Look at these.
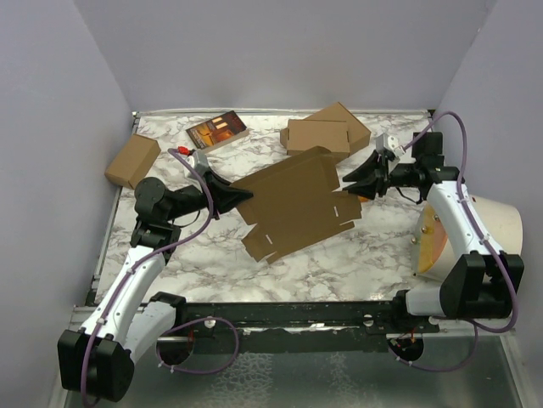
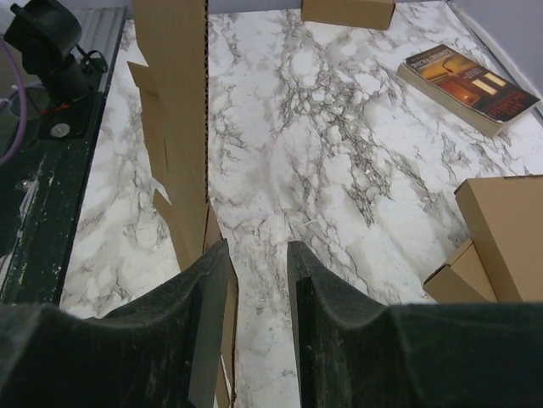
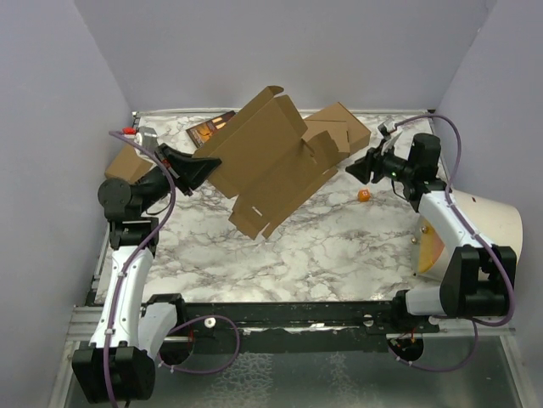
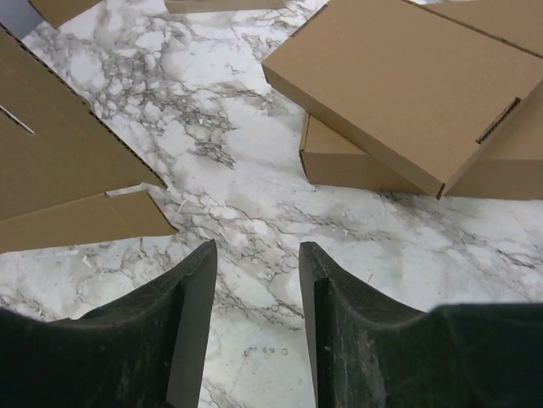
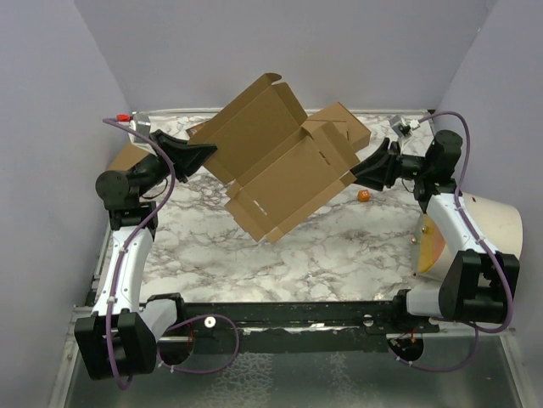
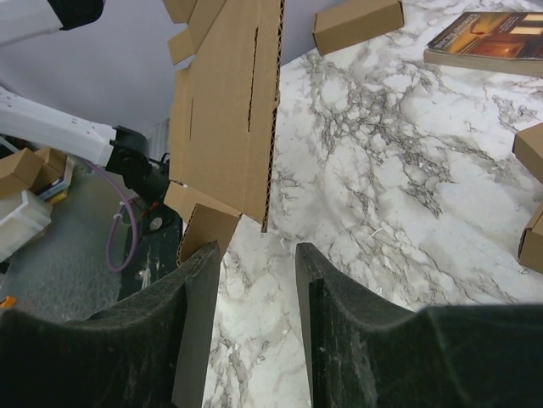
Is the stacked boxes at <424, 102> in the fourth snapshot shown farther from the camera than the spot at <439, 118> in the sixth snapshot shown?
Nope.

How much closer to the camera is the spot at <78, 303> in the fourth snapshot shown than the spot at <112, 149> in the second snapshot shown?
12.3 cm.

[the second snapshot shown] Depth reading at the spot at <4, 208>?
About 44.1 cm.

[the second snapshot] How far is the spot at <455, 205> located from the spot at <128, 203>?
About 44.1 cm.

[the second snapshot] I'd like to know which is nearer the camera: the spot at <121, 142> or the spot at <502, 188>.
The spot at <502, 188>.

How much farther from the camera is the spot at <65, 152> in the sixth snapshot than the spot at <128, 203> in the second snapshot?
11.0 cm.

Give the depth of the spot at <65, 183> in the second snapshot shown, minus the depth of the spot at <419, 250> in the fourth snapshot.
15.5 cm.

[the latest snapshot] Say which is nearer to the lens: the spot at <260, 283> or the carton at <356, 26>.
The spot at <260, 283>.

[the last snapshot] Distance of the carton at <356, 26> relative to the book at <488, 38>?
About 25.8 cm.

